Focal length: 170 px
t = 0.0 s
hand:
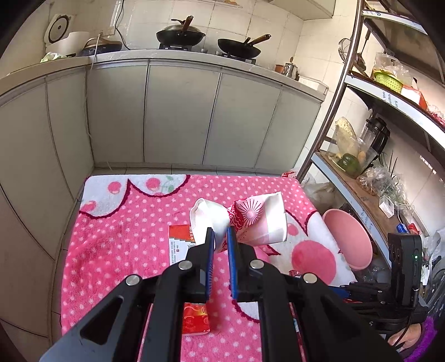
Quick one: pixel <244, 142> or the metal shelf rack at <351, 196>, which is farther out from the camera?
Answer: pixel <244, 142>
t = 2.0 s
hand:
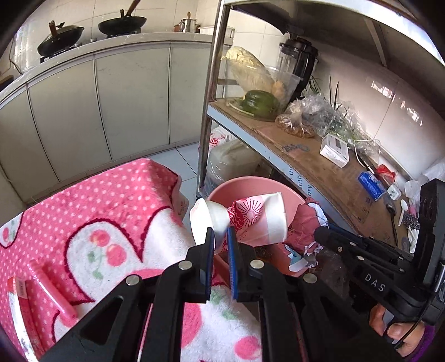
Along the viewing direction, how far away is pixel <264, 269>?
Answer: about 74 mm
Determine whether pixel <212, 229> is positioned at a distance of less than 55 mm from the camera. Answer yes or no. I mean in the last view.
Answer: no
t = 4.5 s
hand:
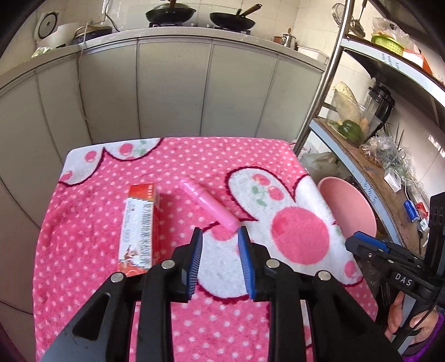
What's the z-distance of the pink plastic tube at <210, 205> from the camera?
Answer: about 238 mm
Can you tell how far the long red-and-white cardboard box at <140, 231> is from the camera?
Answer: about 184 mm
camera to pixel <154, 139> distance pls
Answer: about 319 mm
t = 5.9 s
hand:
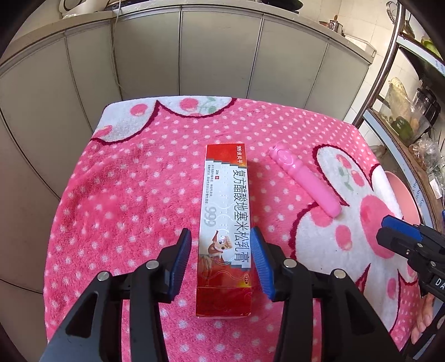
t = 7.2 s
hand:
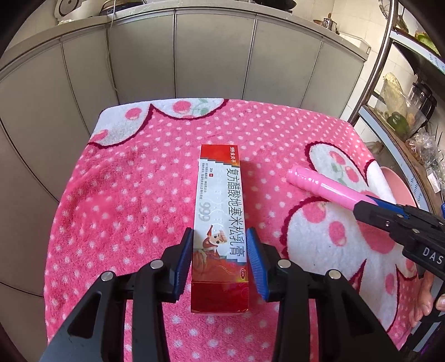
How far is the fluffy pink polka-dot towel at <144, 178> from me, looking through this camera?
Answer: about 176 mm
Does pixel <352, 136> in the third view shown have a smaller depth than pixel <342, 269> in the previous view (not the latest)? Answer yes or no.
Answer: no
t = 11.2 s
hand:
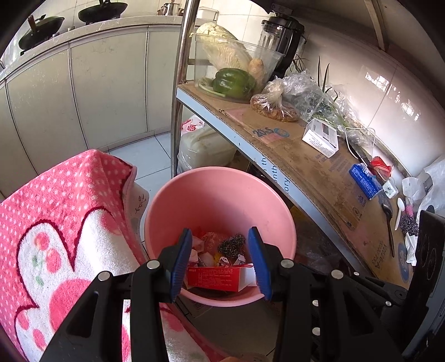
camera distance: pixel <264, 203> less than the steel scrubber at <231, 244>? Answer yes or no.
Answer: yes
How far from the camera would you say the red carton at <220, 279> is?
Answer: about 268 mm
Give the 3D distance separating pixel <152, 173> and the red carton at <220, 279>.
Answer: about 734 mm
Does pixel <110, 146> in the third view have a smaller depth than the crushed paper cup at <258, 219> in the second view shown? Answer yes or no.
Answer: no
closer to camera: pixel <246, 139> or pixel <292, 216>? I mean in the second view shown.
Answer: pixel <292, 216>
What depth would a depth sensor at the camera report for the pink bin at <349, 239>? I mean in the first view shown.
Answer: about 468 mm
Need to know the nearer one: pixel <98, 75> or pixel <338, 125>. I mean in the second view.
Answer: pixel <338, 125>
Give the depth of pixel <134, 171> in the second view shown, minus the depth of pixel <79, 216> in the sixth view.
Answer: 115 mm
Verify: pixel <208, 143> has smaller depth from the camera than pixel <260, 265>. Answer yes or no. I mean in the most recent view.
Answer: no
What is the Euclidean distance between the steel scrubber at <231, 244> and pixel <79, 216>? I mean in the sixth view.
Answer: about 314 mm
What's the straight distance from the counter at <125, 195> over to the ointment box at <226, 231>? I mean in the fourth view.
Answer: about 109 mm
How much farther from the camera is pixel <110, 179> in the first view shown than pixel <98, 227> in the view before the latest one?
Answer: 165 mm
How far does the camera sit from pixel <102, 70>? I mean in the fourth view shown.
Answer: about 540 mm
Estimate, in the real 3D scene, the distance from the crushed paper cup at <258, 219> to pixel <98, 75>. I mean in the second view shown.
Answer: about 918 mm
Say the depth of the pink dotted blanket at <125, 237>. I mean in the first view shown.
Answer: about 234 mm
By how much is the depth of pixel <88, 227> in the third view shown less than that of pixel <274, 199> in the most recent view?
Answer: 99 mm
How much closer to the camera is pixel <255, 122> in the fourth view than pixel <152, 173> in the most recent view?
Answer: 613 mm
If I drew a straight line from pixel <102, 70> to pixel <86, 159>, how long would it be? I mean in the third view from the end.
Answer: about 789 mm
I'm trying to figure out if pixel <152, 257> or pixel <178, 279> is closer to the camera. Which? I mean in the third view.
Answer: pixel <178, 279>
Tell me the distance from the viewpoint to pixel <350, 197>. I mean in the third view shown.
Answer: about 427 mm
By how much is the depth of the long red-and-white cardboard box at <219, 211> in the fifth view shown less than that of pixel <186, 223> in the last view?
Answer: 223 mm
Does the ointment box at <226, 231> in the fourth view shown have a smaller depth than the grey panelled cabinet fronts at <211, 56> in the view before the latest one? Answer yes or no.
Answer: yes
